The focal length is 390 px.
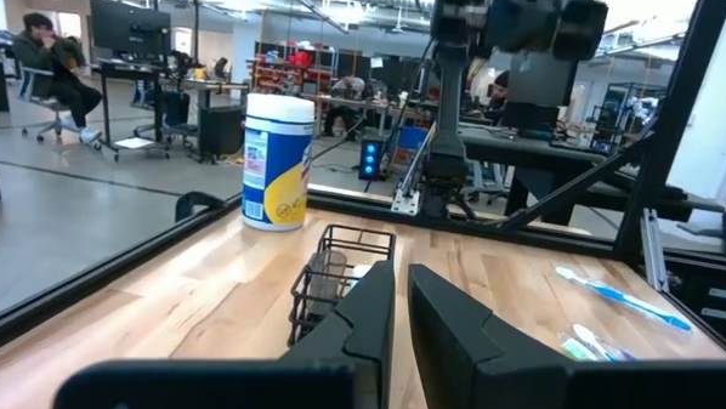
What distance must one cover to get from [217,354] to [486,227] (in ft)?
1.41

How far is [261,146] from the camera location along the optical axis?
0.51 m

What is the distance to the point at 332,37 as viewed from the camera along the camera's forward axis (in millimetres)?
4478

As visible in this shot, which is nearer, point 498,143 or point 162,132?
point 498,143

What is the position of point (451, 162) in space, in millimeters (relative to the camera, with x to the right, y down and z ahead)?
(142, -68, 636)

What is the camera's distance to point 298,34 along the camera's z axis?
4.38 meters

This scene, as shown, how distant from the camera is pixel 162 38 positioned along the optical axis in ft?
11.12

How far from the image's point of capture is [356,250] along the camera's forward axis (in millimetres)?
494

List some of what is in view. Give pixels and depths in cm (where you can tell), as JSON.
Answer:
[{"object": "canister", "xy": [277, 160], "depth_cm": 51.3}, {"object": "blue toothbrush", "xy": [620, 296], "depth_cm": 46.0}, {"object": "caddy", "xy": [336, 280]}]

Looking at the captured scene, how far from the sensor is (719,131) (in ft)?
10.38

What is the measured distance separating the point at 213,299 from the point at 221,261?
7.0 centimetres

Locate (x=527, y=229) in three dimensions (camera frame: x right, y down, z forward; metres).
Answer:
(0.265, 0.041, 0.630)

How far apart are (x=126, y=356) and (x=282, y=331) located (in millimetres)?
120

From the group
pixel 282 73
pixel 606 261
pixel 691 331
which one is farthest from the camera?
pixel 282 73

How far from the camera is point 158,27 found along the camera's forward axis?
335.8 centimetres

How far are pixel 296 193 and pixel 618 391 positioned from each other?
51.3cm

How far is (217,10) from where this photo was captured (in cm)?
423.9

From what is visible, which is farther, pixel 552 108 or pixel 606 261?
pixel 552 108
